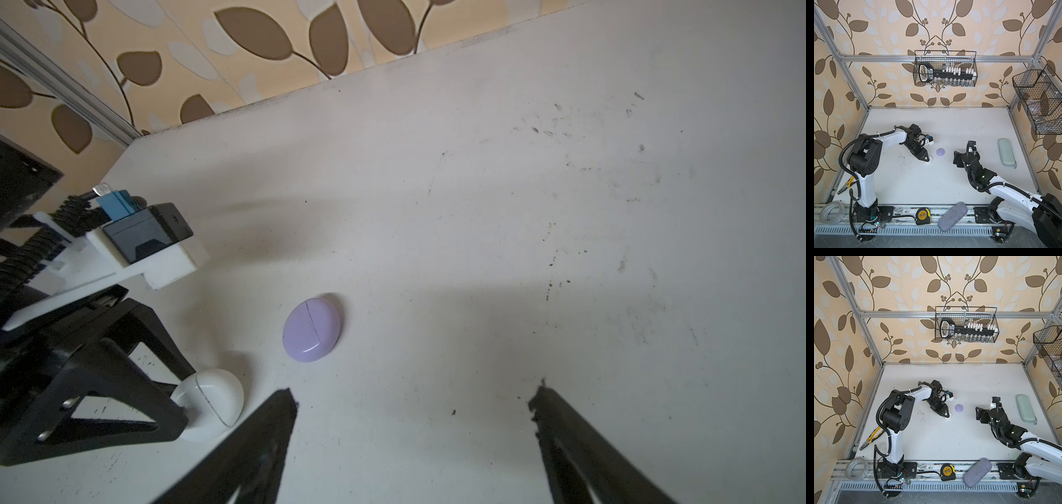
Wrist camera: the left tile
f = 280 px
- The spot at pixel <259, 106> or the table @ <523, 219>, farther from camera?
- The spot at pixel <259, 106> lies farther out.
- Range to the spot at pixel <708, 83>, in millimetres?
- Estimated at 263 millimetres.
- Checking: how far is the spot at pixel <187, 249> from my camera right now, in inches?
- The camera is 7.3 inches from the spot at pixel <187, 249>.
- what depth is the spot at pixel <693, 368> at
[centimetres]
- Close to 16.7 centimetres.
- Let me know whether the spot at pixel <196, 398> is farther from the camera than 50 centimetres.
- nope
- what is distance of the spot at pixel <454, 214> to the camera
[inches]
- Depth: 10.7 inches.
